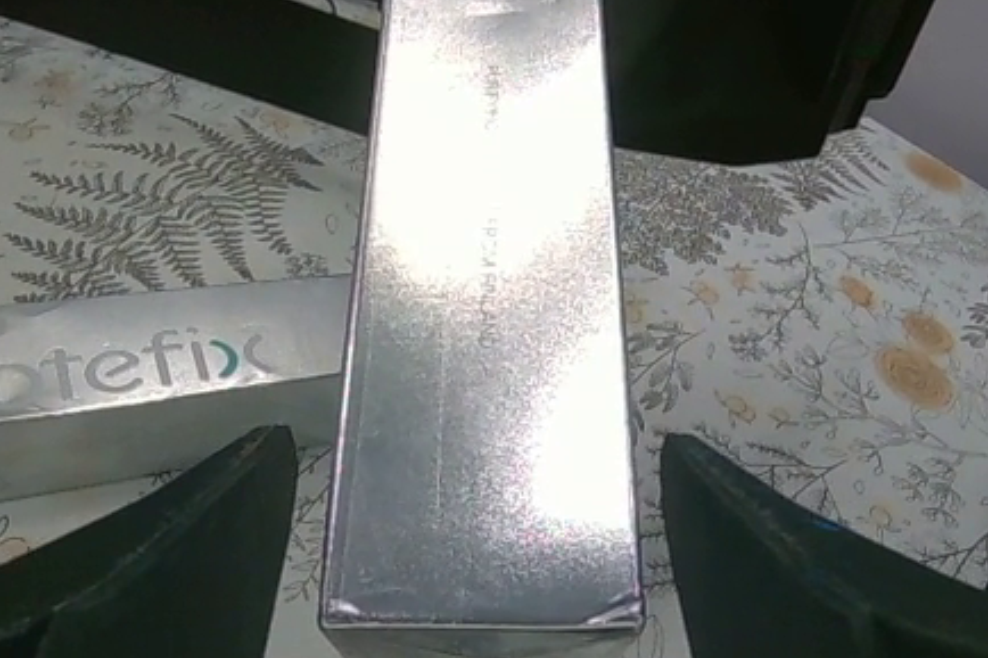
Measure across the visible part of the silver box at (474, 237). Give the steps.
Real span ≈ 3.6 cm
Endpoints: (360, 237), (615, 237)
Apparent span = 615 - 360 = 255 px
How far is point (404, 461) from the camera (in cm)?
11.1
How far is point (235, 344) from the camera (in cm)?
27.0
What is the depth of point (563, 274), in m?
0.124
